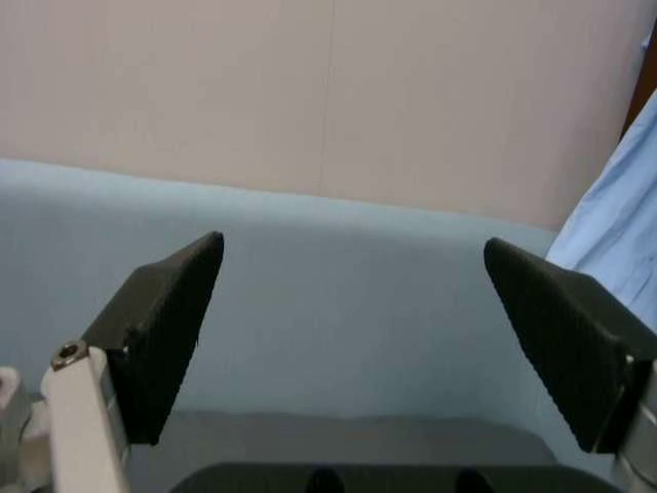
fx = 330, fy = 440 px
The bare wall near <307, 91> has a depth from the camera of 29.0 inches.
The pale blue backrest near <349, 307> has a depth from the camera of 29.8 inches.
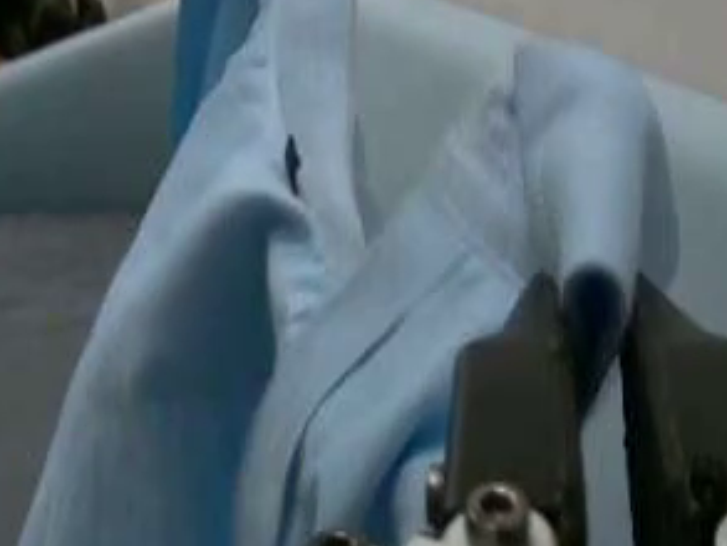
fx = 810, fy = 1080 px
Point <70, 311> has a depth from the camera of 45.2 inches.
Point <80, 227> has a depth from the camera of 55.2 inches.
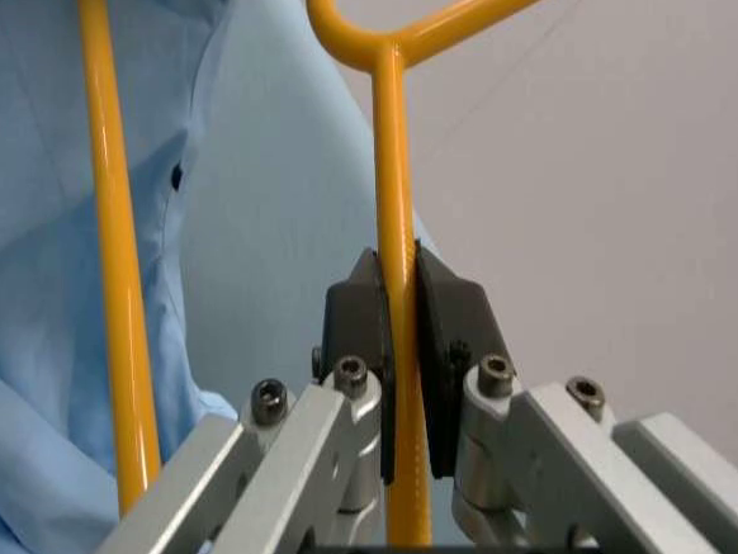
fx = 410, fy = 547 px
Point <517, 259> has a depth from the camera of 22.1 inches.
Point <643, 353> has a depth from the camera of 20.0 inches.
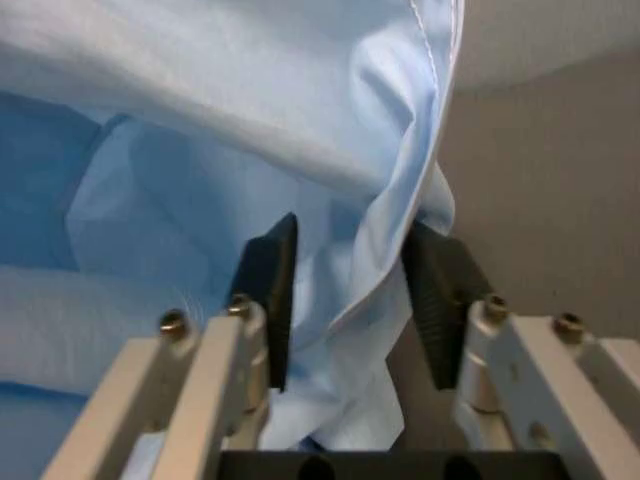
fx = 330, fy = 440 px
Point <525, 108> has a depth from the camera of 13.4 inches.
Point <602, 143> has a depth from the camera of 11.4 inches.
